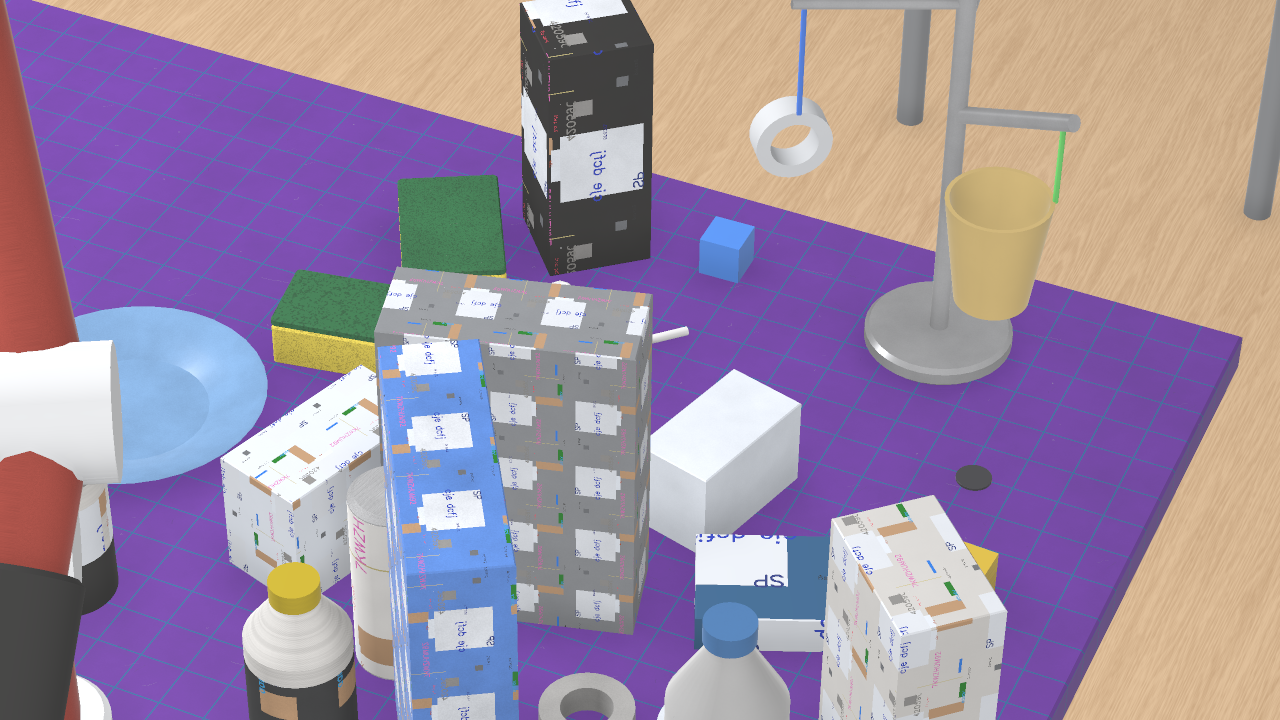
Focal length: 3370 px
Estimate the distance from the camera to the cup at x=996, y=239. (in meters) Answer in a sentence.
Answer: The camera is 2.11 m from the cup at x=996, y=239.
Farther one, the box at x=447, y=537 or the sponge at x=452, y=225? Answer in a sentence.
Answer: The farther one is the sponge.
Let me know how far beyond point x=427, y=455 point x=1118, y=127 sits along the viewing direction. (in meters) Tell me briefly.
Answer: About 1.77 m.
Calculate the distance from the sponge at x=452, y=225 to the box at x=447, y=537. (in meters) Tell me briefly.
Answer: roughly 0.63 m
